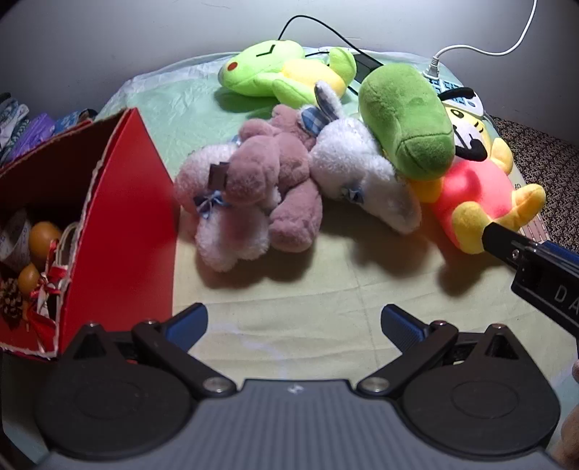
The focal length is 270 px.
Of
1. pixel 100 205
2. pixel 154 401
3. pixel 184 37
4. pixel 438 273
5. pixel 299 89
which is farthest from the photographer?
pixel 184 37

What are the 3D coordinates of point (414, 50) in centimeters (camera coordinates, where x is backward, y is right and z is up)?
(-46.1, 26.6, 43.8)

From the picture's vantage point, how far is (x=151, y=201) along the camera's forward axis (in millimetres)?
202

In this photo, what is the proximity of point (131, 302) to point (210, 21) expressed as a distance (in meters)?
0.564

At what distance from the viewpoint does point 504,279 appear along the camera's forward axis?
22.7cm

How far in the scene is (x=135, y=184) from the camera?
175 mm

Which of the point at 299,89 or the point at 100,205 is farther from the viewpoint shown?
the point at 299,89

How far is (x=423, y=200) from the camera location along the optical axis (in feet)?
0.772

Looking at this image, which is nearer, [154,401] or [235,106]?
[154,401]

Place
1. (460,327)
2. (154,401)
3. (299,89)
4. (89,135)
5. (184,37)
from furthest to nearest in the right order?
(184,37)
(299,89)
(460,327)
(89,135)
(154,401)

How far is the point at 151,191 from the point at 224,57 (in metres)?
0.423

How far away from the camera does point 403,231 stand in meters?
0.220

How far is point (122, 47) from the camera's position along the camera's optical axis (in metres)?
0.403

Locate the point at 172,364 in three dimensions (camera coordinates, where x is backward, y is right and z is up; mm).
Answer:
(-66, -36, -36)

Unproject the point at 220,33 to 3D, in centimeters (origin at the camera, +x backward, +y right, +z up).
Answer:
(-43.0, -16.6, 44.4)

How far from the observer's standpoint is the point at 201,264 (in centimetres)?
24.3

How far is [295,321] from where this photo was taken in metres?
0.218

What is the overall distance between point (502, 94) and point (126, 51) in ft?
3.251

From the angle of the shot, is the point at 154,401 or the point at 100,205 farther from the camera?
the point at 100,205

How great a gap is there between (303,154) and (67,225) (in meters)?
0.309

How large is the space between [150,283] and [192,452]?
7.07 inches

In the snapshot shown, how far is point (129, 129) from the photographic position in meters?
0.160

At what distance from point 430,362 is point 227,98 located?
434mm
